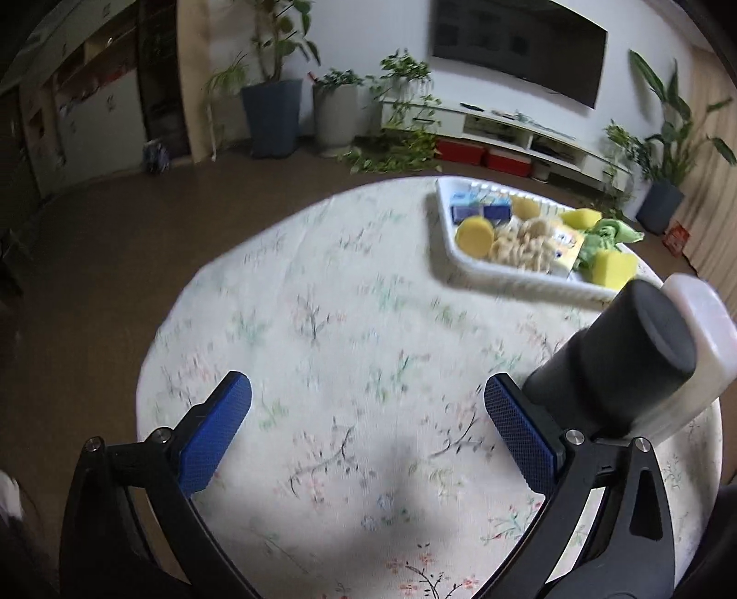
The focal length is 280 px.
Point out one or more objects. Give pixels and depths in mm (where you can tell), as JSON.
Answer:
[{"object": "translucent white cap", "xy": [704, 326]}, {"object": "white tray", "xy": [465, 267], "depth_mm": 235}, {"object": "green cloth", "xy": [607, 232]}]

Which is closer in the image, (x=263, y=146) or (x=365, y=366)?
(x=365, y=366)

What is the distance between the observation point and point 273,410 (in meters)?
0.169

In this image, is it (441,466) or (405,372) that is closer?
(441,466)

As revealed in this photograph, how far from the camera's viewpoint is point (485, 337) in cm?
21.8

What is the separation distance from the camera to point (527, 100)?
56.85 inches

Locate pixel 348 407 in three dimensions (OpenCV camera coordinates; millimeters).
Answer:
(-11, 73, 175)

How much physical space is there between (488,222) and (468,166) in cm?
169.0

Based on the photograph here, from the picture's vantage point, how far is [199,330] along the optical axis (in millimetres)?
209

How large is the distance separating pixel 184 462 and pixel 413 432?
14.1cm

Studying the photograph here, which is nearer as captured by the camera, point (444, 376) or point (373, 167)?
point (444, 376)

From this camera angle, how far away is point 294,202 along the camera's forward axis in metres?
1.279

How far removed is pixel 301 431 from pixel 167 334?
0.517ft

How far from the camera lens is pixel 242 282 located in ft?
0.815

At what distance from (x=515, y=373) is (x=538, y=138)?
7.087 feet

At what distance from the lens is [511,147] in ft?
5.050

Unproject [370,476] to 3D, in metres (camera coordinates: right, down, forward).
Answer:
(0.003, 0.107, 0.144)

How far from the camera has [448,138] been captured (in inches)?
63.68
